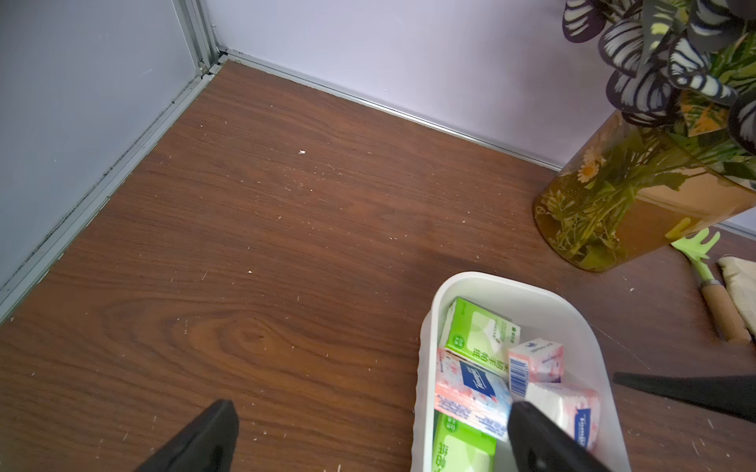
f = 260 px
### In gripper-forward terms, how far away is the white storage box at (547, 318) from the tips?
around 5.8 inches

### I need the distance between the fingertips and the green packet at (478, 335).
around 7.7 inches

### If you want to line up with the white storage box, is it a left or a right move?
right

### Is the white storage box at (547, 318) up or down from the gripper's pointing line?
down

